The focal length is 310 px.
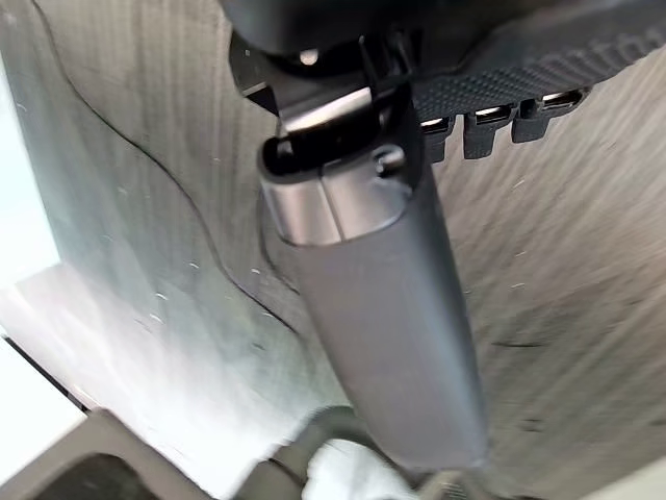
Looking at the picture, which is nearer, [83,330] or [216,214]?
[216,214]

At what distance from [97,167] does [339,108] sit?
117.1 cm

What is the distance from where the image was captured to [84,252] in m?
1.197

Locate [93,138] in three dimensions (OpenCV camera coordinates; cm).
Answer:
(-70.0, -33.0, 88.4)

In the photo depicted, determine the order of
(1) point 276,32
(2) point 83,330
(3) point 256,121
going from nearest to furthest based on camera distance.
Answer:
1. (1) point 276,32
2. (3) point 256,121
3. (2) point 83,330

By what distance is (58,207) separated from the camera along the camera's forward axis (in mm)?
1112

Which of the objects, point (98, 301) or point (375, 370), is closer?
point (375, 370)

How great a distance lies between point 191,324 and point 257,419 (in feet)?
1.598

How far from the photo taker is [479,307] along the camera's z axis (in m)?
0.717

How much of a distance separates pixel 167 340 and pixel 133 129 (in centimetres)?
83.9

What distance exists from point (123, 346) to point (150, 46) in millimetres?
1303

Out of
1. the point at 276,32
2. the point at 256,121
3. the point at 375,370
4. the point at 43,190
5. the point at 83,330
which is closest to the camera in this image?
the point at 276,32

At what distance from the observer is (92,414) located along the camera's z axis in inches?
13.24

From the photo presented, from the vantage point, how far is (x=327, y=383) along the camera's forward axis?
40.22 inches

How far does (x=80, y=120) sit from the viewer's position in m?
0.869

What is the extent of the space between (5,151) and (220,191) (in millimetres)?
775

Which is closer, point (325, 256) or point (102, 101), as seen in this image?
point (325, 256)

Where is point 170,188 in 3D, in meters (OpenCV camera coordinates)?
(-0.472, -0.184, 0.870)

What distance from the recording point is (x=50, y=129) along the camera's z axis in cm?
93.0

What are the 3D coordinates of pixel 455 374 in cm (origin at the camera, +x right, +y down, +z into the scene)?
(2.3, 2.4, 6.4)

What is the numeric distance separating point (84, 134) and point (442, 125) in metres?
1.134

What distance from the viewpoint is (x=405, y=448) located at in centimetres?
7.5

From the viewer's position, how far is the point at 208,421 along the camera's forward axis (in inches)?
57.05
